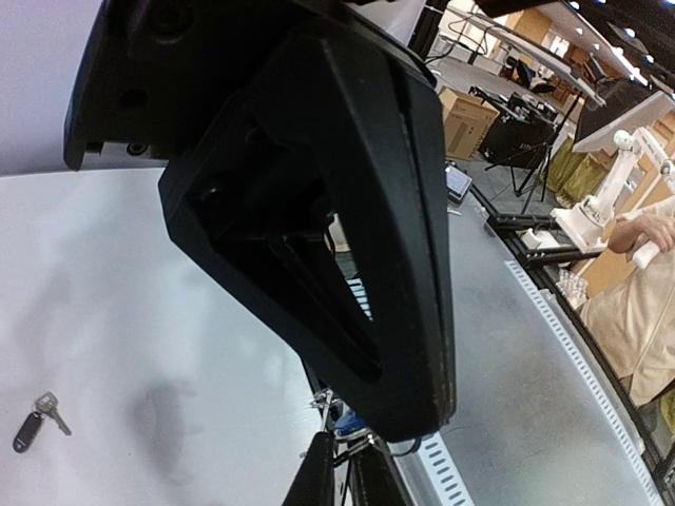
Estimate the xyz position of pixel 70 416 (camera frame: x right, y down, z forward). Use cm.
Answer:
(-25.6, 15.9, 26.7)

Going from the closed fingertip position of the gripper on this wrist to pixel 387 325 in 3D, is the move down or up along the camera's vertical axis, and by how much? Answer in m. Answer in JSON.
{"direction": "up", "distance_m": 0.041}

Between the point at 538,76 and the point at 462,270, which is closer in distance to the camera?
the point at 462,270

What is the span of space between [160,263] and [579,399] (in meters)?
0.67

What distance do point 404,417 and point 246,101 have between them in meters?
0.07

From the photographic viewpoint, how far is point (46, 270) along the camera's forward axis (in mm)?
364

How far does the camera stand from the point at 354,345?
0.08 metres

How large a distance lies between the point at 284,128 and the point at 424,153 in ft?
0.10

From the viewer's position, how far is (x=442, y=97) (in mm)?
2749

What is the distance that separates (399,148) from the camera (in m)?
0.06

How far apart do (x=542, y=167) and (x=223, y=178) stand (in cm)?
383.4

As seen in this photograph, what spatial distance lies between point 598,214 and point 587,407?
1.739 feet

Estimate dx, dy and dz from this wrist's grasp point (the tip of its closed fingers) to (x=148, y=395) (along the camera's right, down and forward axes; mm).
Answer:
(-186, 88, 222)

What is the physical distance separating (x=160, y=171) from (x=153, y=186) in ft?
0.16

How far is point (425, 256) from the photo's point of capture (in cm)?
6.4

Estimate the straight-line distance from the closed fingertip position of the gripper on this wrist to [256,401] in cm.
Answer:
28.7

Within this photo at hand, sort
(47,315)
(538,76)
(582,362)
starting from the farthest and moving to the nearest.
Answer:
1. (538,76)
2. (582,362)
3. (47,315)

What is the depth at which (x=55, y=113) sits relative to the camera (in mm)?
450

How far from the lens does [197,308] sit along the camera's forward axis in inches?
15.97

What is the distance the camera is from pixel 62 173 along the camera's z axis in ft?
1.58

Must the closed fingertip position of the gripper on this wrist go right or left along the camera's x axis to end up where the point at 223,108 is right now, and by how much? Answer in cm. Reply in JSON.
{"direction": "left", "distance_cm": 2.5}

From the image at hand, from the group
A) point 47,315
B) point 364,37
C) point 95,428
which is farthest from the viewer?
point 47,315

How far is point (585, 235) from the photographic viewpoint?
2.493 feet

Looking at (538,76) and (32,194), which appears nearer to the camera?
(32,194)

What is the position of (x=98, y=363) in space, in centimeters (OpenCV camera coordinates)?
(-24.5, 11.5, 31.7)

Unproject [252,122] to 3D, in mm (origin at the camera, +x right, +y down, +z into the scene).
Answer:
(-15, -26, 67)
